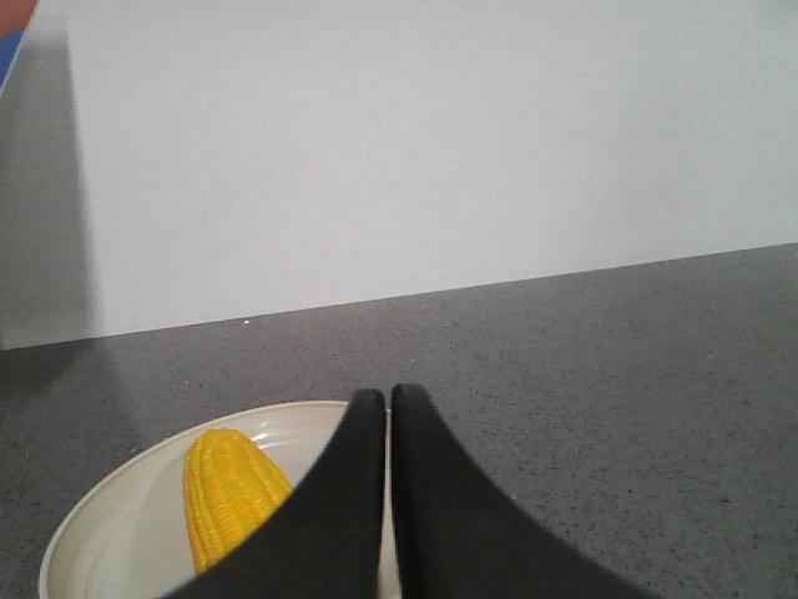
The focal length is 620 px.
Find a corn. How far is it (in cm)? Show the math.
Position in the image: (233, 486)
Opposite edges: (187, 524), (261, 450)
Span in the image = sqrt((261 - 187)^2 + (524 - 450)^2) = 105 px
Real span: about 5.1 cm
Distance from the camera = focal length * real span / span in the image = 620 * 5.1 / 105 = 30.1 cm
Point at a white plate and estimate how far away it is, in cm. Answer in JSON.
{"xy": [120, 545], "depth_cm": 30.1}
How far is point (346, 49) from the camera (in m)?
0.61
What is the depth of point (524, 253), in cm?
68.2
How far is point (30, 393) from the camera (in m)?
0.54
